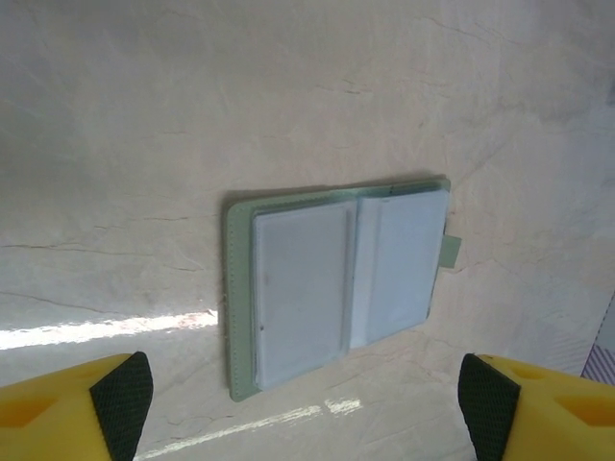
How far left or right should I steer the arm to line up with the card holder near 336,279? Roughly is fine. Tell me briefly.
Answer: 0.02 m to the right.
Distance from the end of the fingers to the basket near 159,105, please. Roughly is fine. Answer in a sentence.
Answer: I can't see the basket here.
